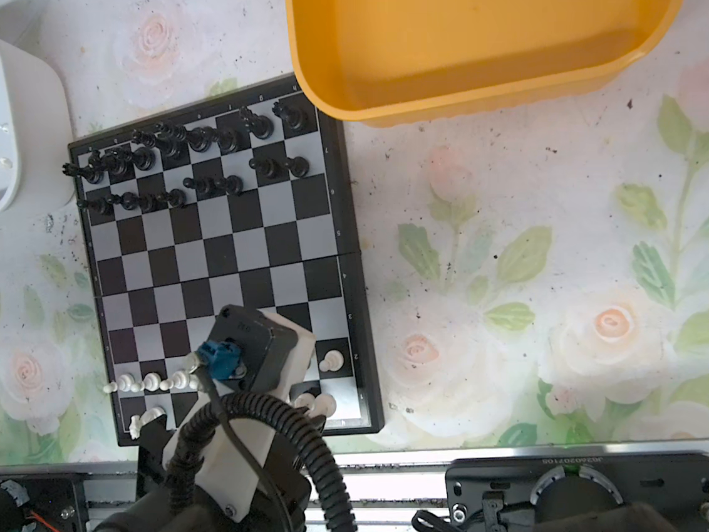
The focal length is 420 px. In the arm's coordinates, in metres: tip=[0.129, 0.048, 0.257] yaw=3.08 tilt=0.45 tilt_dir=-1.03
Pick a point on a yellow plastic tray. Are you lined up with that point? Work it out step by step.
Yellow plastic tray: pixel (462, 2)
Where the gripper would land: (495, 325)
Gap right in the image ≈ -0.029 m
Gap up in the image ≈ 0.232 m
Image right, in the arm's axes = (cos(yaw), sin(yaw)) = (cos(3.08), sin(3.08)) = (-0.998, 0.062)
Image up, in the arm's axes = (-sin(yaw), cos(yaw)) = (-0.062, -0.998)
Move = gap right · image right + gap up · image up = -0.029 · (-0.998, 0.062) + 0.232 · (-0.062, -0.998) = (0.015, -0.233) m
Goal = tip + move = (0.129, 0.048) + (0.015, -0.233) = (0.144, -0.185) m
Length of the move = √(0.015² + (-0.233)²) = 0.233 m
Lined up (within 0.02 m)? 0.233 ≥ 0.02, so no
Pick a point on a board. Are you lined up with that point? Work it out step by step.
Board: pixel (262, 247)
Where the gripper would land: (495, 325)
Gap right in the image ≈ -0.200 m
Gap up in the image ≈ 0.057 m
Image right, in the arm's axes = (cos(yaw), sin(yaw)) = (cos(3.08), sin(3.08)) = (-0.998, 0.062)
Image up, in the arm's axes = (-sin(yaw), cos(yaw)) = (-0.062, -0.998)
Move = gap right · image right + gap up · image up = -0.200 · (-0.998, 0.062) + 0.057 · (-0.062, -0.998) = (0.196, -0.069) m
Goal = tip + move = (0.129, 0.048) + (0.196, -0.069) = (0.325, -0.021) m
Length of the move = √(0.196² + (-0.069)²) = 0.208 m
Lined up (within 0.02 m)? 0.208 ≥ 0.02, so no
